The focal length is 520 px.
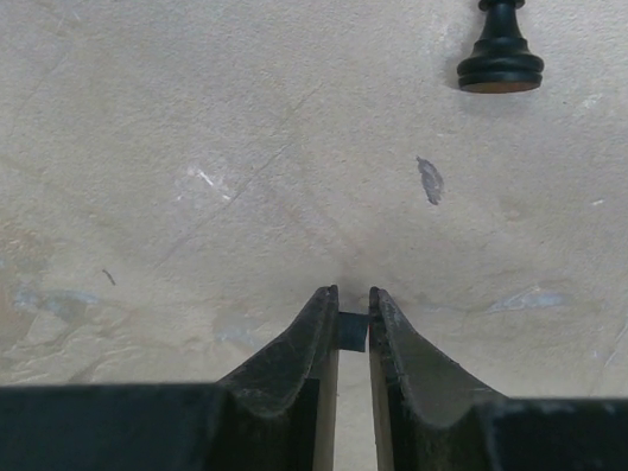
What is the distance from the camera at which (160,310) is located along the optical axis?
171mm

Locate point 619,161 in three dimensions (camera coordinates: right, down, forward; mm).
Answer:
(87, -21, 140)

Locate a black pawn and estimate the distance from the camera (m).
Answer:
(500,34), 0.122 m

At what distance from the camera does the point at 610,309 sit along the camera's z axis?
156 millimetres

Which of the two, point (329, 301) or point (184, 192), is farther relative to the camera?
point (184, 192)

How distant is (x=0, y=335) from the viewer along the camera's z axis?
0.589 ft

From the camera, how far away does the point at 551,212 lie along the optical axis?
5.80 inches

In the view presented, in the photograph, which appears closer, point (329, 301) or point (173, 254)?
point (329, 301)

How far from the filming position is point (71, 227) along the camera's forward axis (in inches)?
6.44

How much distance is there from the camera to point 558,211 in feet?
0.48

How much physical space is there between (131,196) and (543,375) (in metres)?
0.14

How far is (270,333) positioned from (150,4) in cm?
10.2

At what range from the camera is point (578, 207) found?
5.74 inches

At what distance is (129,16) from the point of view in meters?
0.14

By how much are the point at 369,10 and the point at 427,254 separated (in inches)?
2.81

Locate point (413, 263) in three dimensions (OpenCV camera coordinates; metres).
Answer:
(0.031, 0.009, 0.157)

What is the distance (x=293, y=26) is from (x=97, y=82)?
5.7 cm
